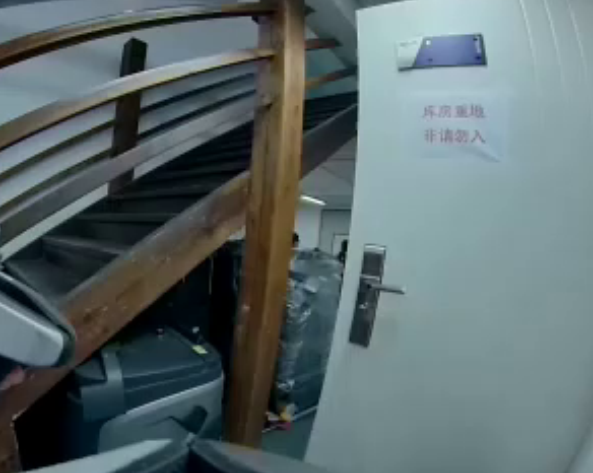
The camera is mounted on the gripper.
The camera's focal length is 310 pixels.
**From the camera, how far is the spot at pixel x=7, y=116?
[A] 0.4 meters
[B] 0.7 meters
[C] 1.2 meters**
C

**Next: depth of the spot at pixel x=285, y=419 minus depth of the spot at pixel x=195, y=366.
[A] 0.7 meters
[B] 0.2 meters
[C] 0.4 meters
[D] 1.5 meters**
A

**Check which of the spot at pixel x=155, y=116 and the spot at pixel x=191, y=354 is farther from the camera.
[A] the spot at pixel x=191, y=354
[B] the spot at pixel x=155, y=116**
B

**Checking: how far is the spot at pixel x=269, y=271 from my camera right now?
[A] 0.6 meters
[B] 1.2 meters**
B

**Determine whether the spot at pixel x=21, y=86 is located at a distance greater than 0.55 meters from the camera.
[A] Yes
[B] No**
A

